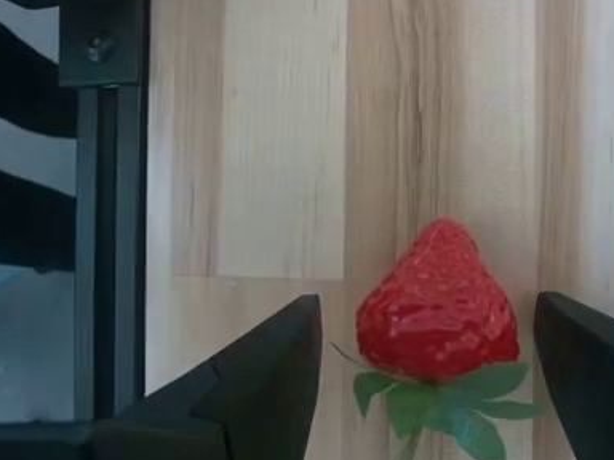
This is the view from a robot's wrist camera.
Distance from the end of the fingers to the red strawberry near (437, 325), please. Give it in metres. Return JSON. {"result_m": 0.019}
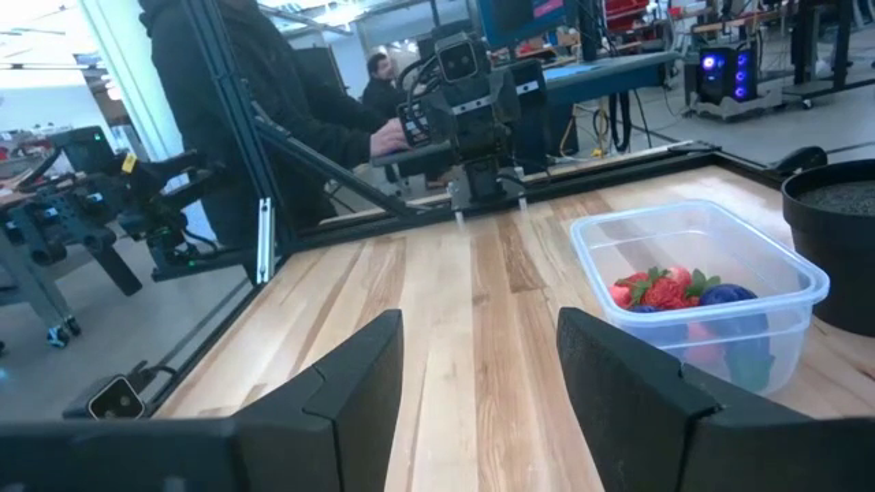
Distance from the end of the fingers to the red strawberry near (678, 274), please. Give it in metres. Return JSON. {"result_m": 0.329}
